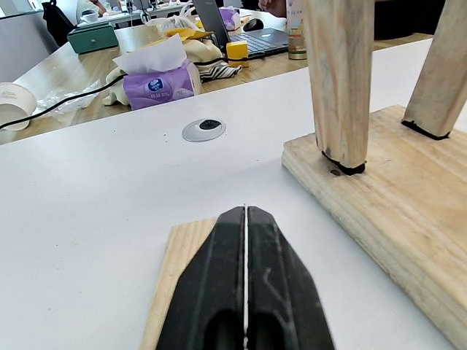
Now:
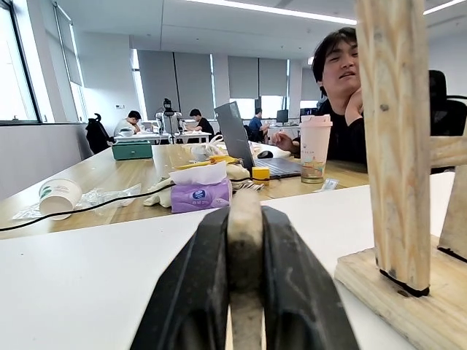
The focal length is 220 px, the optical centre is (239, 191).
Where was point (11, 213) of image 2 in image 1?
out of view
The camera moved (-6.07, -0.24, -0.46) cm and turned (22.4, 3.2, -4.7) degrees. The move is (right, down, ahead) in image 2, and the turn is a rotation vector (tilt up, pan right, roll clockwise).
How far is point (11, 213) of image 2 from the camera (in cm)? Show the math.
In image 1: out of view, so can't triangulate
Depth by eye ≈ 40.6 cm
